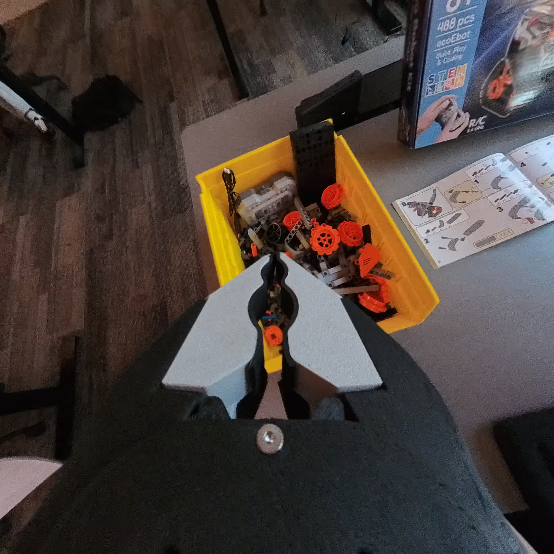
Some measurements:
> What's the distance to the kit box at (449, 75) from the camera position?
308 millimetres
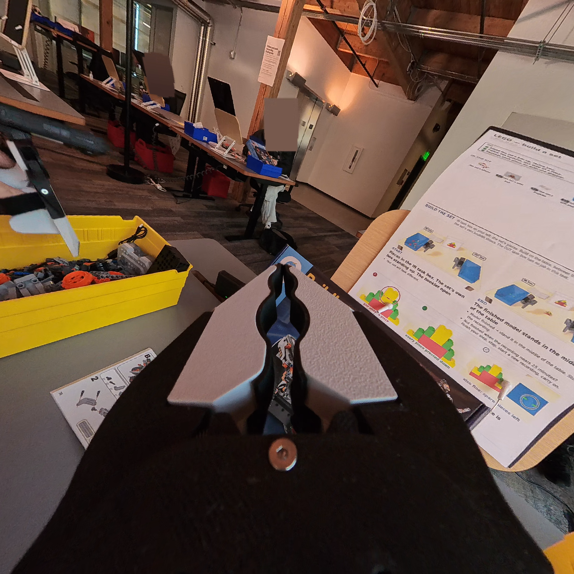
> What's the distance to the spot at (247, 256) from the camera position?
2384 millimetres
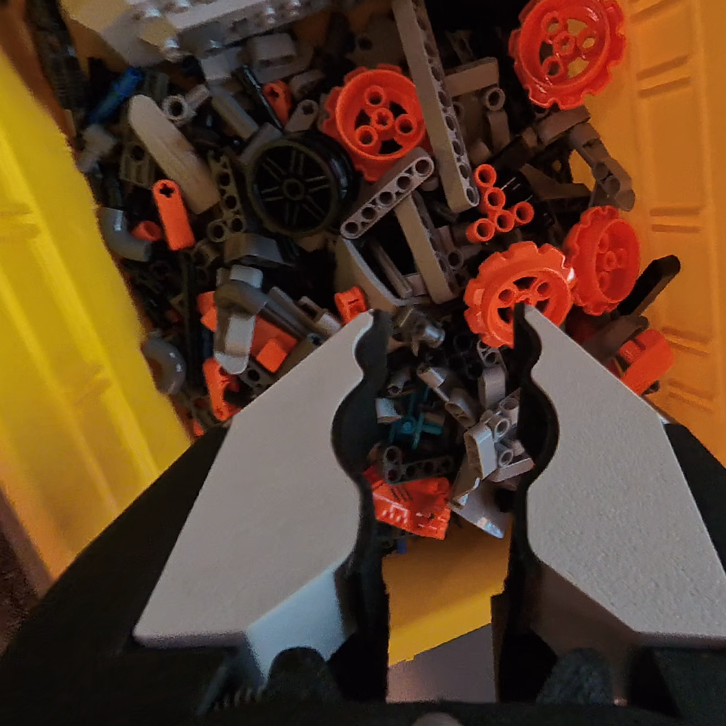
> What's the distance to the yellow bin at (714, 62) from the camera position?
149 millimetres
